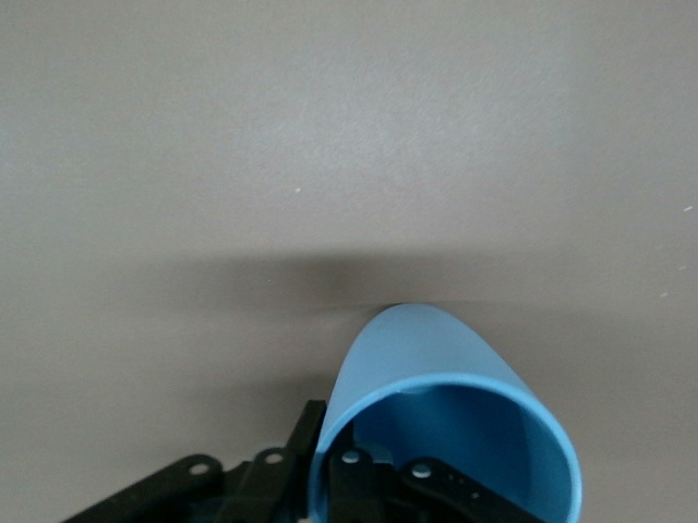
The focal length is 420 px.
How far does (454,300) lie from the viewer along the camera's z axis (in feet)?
0.70

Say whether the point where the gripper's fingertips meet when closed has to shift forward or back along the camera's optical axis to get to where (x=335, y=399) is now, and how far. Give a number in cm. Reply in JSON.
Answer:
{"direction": "back", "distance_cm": 2.7}

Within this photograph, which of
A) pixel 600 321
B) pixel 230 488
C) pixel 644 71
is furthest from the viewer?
pixel 600 321

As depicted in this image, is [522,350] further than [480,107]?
Yes

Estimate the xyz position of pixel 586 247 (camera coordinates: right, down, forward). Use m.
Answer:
(0.116, -0.009, 0.209)

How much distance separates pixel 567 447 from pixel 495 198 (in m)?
0.12

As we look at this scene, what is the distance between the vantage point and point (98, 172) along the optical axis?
20.3 centimetres

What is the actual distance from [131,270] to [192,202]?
0.05 meters

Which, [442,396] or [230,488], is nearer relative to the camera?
[230,488]

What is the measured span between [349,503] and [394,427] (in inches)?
4.80

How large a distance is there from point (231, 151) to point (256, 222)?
35 millimetres

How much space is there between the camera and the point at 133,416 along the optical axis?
228mm

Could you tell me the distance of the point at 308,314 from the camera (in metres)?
0.22

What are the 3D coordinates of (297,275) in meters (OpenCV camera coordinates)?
(-0.028, 0.004, 0.213)

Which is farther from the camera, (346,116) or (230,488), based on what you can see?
(346,116)

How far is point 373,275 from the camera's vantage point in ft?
0.70

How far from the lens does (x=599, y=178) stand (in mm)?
202

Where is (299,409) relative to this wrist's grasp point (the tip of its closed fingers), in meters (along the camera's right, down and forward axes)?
(-0.018, 0.015, 0.062)

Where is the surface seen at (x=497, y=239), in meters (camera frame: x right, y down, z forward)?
(0.072, -0.013, 0.208)

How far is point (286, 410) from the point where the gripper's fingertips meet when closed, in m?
0.07

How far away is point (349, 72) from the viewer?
0.19 meters

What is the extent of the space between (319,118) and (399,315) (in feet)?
0.33

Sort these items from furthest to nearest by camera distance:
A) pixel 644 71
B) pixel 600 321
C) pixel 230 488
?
pixel 600 321 > pixel 644 71 > pixel 230 488

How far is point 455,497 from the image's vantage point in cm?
9.8

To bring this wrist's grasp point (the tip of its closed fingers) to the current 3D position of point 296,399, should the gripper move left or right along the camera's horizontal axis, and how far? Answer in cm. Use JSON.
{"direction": "left", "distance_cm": 2.0}

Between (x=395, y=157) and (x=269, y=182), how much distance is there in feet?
0.20

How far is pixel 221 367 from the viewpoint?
8.73 inches
